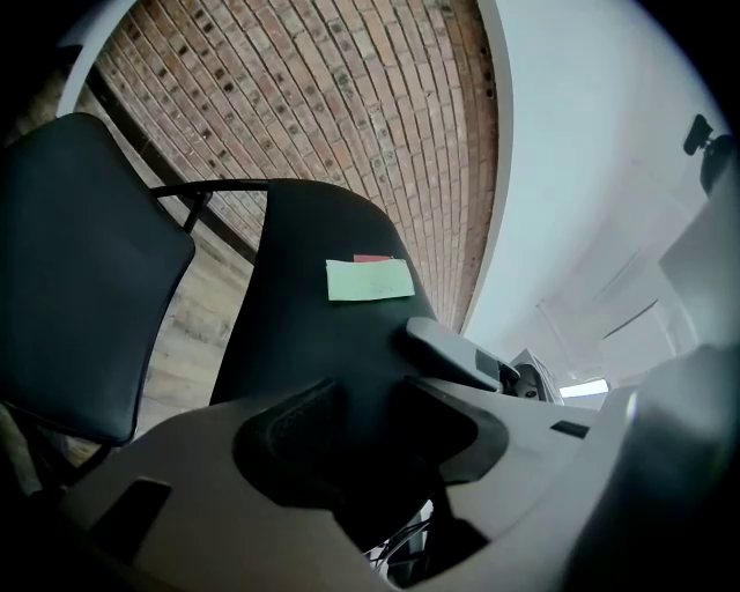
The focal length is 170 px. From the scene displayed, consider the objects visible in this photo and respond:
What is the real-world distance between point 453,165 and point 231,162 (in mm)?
939

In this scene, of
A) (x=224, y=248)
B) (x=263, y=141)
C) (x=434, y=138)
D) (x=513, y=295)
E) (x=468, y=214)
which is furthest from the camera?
(x=513, y=295)

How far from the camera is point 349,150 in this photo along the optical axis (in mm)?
565

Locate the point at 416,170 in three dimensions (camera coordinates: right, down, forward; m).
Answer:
(0.218, -0.532, 0.662)

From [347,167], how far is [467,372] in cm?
77.4

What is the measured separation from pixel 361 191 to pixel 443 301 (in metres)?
1.331

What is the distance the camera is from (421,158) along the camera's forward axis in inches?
24.48

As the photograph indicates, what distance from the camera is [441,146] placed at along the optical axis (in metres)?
0.579

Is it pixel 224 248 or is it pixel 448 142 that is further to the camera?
pixel 224 248

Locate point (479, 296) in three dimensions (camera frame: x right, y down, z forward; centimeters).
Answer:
(100.6, 4.3, 141.4)

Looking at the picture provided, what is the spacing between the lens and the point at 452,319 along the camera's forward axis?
2095 millimetres

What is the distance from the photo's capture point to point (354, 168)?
0.624 meters

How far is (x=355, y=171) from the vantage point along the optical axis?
24.99 inches

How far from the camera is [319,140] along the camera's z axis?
513 millimetres

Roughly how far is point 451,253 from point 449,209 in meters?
0.362

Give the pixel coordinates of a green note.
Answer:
[371, 280]

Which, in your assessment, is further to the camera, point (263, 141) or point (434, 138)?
point (434, 138)

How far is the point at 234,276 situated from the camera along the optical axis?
2.440 feet
